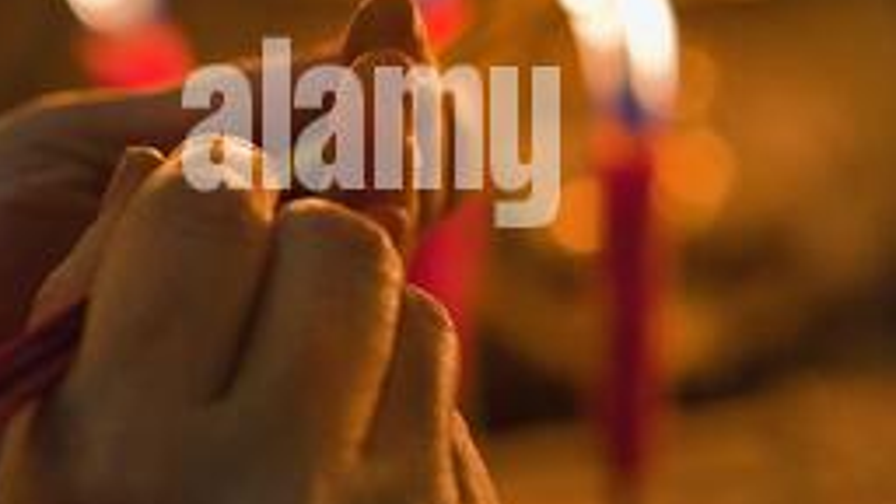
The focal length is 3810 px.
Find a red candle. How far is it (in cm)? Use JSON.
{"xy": [628, 295], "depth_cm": 81.6}
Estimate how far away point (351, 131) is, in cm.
59.8
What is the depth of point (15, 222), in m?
0.692
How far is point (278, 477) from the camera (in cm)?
56.3
